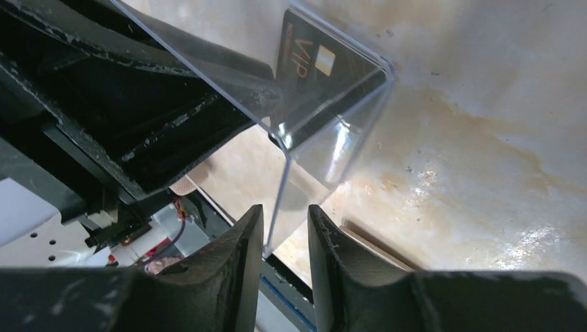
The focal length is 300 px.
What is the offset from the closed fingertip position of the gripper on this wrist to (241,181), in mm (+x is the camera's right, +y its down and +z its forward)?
(-47, -7, 142)

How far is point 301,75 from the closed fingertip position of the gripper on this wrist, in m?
0.07

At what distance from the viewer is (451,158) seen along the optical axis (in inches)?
4.69

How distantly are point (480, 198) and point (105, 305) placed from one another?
0.13 meters

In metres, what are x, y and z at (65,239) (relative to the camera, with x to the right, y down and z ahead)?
(-0.296, 0.093, 0.384)

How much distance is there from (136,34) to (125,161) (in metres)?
0.06

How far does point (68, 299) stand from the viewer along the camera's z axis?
0.03 m

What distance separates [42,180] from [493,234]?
17.5 centimetres

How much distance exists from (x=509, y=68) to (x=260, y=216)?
0.327 feet

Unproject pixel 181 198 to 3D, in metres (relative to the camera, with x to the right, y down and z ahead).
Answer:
(-0.183, 0.049, 0.484)

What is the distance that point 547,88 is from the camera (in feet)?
0.28

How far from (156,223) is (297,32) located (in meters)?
1.02

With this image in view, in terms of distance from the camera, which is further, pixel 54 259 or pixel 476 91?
pixel 54 259

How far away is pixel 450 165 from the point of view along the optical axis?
0.12m

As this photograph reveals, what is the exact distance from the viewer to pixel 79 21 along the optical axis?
3.68 inches

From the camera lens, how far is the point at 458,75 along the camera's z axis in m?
0.10

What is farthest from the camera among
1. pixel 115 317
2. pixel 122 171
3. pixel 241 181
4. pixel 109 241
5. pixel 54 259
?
pixel 109 241

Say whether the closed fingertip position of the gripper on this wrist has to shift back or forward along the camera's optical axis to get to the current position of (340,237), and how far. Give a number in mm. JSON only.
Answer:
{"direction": "back", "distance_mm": 49}

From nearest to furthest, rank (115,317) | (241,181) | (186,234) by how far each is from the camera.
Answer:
(115,317) → (241,181) → (186,234)

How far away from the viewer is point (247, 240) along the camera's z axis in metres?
0.10

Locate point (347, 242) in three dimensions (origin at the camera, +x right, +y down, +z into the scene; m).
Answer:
(0.017, 0.024, 0.095)

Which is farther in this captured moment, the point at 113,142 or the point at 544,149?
the point at 113,142

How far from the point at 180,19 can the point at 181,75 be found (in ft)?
0.39

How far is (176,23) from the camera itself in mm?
211

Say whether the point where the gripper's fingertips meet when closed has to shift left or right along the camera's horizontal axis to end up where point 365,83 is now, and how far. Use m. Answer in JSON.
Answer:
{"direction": "right", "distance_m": 0.034}

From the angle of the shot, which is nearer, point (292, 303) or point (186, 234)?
point (292, 303)

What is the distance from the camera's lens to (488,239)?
5.04 inches
